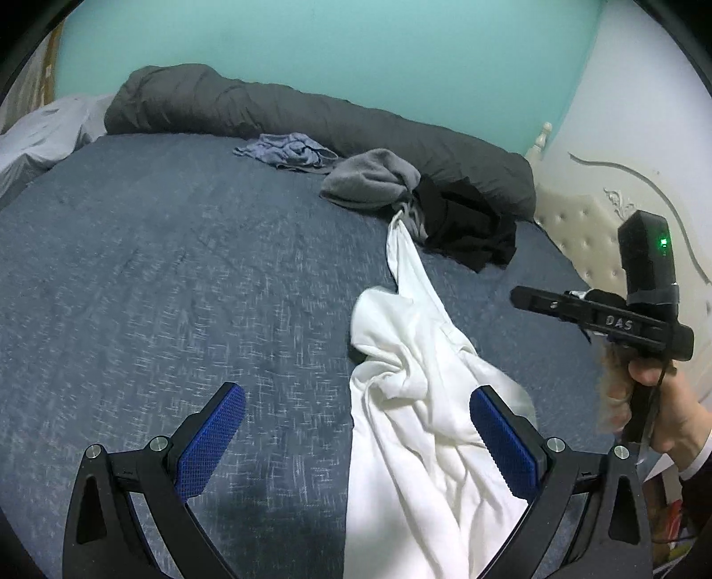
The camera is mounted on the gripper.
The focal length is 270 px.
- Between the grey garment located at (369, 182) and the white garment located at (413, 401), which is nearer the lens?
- The white garment.
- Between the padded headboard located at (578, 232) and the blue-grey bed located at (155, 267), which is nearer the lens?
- The blue-grey bed.
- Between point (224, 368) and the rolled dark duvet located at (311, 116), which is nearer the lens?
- Point (224, 368).
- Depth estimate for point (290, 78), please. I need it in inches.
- 32.5 in.
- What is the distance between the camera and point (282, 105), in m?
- 0.708 m.
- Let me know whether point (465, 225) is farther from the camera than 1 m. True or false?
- False.
